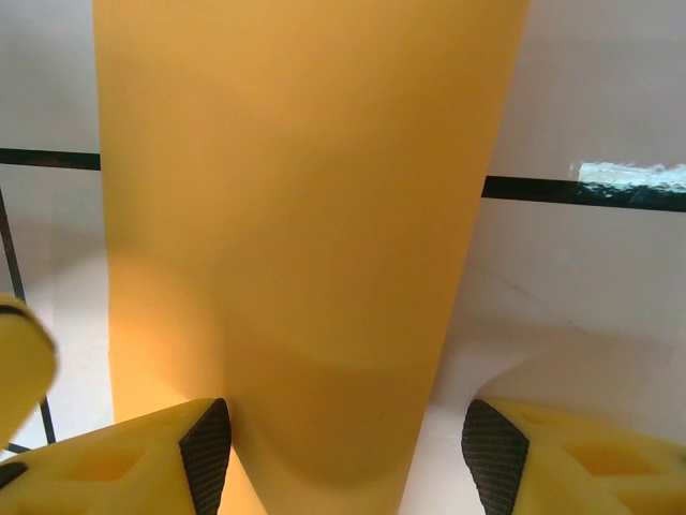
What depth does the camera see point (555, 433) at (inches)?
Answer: 2.8 inches.
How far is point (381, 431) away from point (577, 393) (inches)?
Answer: 1.7 inches.
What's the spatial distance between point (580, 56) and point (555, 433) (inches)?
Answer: 2.4 inches.
